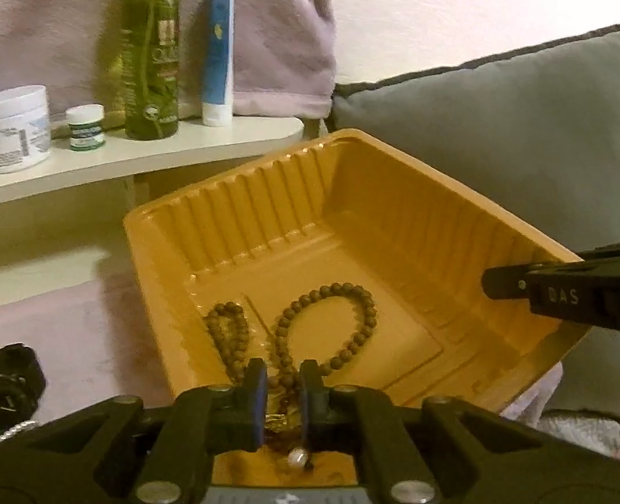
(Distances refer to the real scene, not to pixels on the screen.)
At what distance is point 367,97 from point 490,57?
136 mm

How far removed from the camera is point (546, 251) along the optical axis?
0.207 meters

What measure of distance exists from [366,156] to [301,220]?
0.078m

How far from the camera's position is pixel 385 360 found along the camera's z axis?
249 millimetres

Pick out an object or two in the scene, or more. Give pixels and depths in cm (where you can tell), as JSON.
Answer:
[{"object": "pale bead", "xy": [297, 456]}, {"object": "ribbed orange plastic tray", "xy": [413, 198], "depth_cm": 30.6}]

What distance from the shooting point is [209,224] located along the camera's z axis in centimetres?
33.4

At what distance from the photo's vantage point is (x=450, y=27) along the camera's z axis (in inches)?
21.54

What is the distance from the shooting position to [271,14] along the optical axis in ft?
1.212

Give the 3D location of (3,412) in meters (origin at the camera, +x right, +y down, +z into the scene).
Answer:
(-0.167, 0.088, 0.181)

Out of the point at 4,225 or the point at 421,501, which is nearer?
the point at 421,501

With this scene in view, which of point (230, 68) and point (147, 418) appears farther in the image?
point (230, 68)

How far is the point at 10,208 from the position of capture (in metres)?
0.336

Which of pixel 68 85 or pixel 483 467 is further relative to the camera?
pixel 68 85

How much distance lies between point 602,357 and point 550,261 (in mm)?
184

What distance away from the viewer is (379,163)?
1.090 feet

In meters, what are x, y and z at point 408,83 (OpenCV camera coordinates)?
(0.099, -0.167, 0.400)

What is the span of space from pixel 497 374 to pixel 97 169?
0.301m

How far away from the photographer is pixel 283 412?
0.229 m
